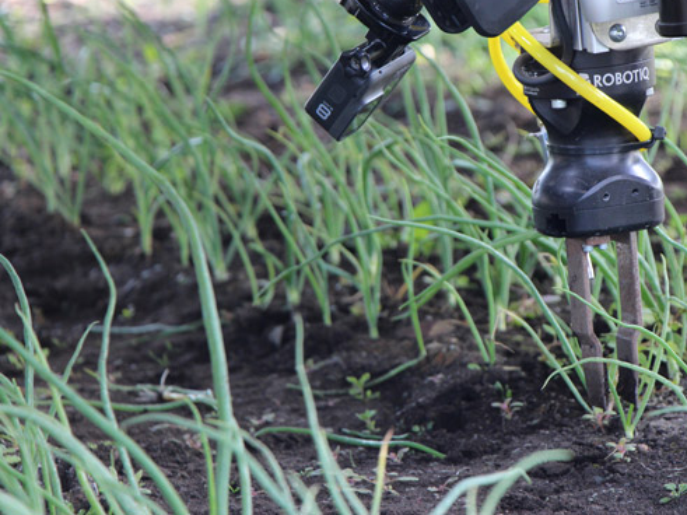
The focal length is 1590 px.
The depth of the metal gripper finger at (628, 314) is 983 millimetres.
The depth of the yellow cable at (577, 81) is 919 millimetres.
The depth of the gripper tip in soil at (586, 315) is 982 millimetres.
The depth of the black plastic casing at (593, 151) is 947 millimetres.
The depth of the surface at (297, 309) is 1272 millimetres.
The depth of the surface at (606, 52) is 923 millimetres.
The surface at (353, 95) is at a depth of 955 millimetres.
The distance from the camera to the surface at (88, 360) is 1247 millimetres.
